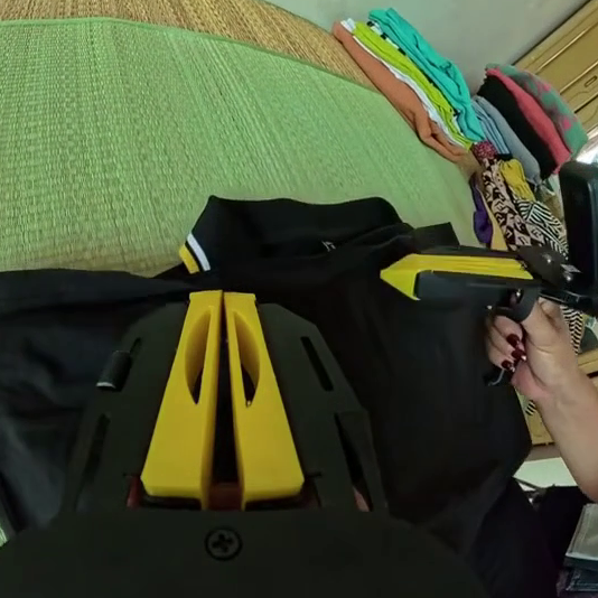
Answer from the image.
(1) What's the depth of point (140,74) in this frame in centimetres? Round it. Number only.
Solution: 29
(2) Depth reading at point (259,177) in centimetres? Round it. Number only.
Solution: 34
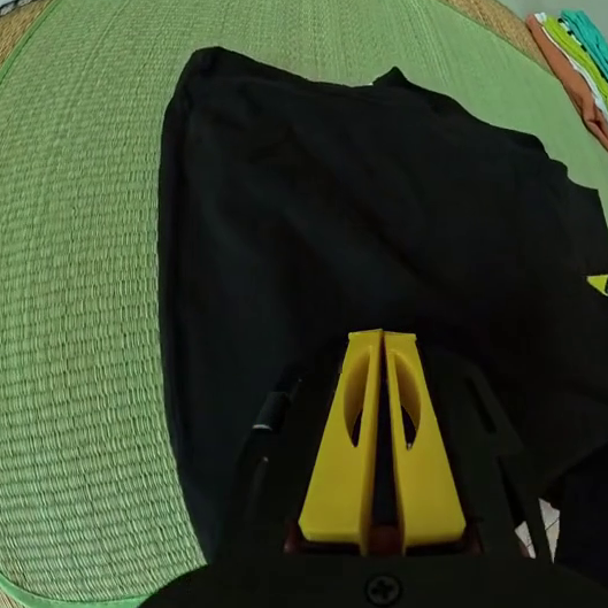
(3) What's the depth of point (564,599) in this frame in centimetres? Round it. Number only.
Solution: 3
(4) Depth reading at point (297,291) in centimetres? Round it. Number only.
Solution: 22
